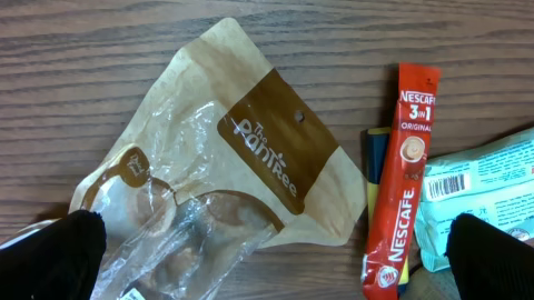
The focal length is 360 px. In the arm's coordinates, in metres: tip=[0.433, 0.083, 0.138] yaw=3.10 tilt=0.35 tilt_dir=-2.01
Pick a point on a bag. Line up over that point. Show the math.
Bag: pixel (227, 177)
Where the gripper would land: (250, 140)
Offset right in the picture ≈ -0.013 m
Offset up in the picture ≈ -0.023 m
Picture right, in the arm's axes = (cos(yaw), sin(yaw)) = (cos(3.10), sin(3.10)) = (-0.999, 0.042)
Picture up, in the arm's axes = (-sin(yaw), cos(yaw)) = (-0.042, -0.999)
Move = offset right · picture right + offset up · picture up = -0.013 · (-0.999, 0.042) + (-0.023) · (-0.042, -0.999) = (0.014, 0.022) m
Goal = tip + move = (0.433, 0.083) + (0.014, 0.022) = (0.447, 0.105) m
Length of the move = √(0.014² + 0.022²) = 0.026 m
Lined up before moving (within 0.02 m)? 0.026 ≥ 0.02, so no
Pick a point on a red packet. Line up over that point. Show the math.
Red packet: pixel (407, 151)
Where the gripper would land: (250, 140)
Offset right in the picture ≈ 0.098 m
Offset up in the picture ≈ -0.012 m
Picture right, in the arm's axes = (cos(yaw), sin(yaw)) = (cos(3.10), sin(3.10)) = (-0.999, 0.042)
Picture up, in the arm's axes = (-sin(yaw), cos(yaw)) = (-0.042, -0.999)
Move = offset right · picture right + offset up · picture up = 0.098 · (-0.999, 0.042) + (-0.012) · (-0.042, -0.999) = (-0.097, 0.016) m
Goal = tip + move = (0.433, 0.083) + (-0.097, 0.016) = (0.336, 0.099) m
Length of the move = √((-0.097)² + 0.016²) = 0.098 m
Lined up before moving (within 0.02 m)? 0.098 ≥ 0.02, so no
